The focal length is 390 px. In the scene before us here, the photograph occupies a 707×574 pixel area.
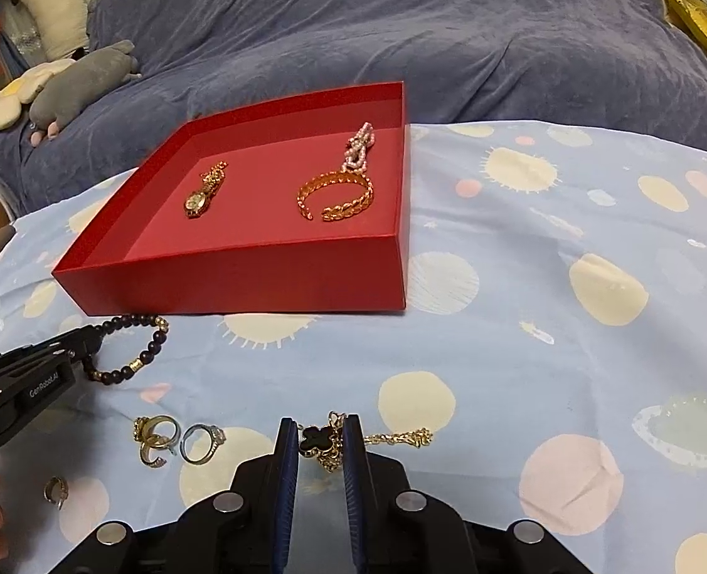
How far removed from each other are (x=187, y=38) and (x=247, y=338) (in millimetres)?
1288

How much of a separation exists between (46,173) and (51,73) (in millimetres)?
400

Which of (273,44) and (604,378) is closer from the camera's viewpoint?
(604,378)

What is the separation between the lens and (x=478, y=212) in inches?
9.65

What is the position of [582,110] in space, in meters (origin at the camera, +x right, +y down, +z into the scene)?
(0.487, -0.382, 0.651)

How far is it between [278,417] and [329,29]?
3.316ft

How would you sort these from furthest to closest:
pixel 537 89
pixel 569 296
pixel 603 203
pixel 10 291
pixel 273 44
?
pixel 273 44 > pixel 537 89 > pixel 10 291 > pixel 603 203 > pixel 569 296

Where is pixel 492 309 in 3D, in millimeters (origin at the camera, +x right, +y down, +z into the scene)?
(73, 11, 194)

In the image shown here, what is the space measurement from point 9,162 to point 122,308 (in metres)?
1.21

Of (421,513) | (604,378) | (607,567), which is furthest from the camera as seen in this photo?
(604,378)

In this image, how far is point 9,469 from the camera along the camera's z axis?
0.508 feet

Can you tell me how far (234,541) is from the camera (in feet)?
0.21

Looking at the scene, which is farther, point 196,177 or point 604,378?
point 196,177

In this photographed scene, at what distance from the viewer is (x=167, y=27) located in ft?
3.49

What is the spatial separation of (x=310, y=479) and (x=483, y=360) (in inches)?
3.79

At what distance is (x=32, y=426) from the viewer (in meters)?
0.18

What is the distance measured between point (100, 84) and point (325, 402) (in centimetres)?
131.9

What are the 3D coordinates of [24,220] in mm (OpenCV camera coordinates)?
(-518, -125, 445)

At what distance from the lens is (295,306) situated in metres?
0.20

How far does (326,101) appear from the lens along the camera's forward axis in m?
0.34

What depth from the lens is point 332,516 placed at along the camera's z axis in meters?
0.13

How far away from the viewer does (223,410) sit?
0.17 m

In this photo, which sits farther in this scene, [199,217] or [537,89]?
[537,89]
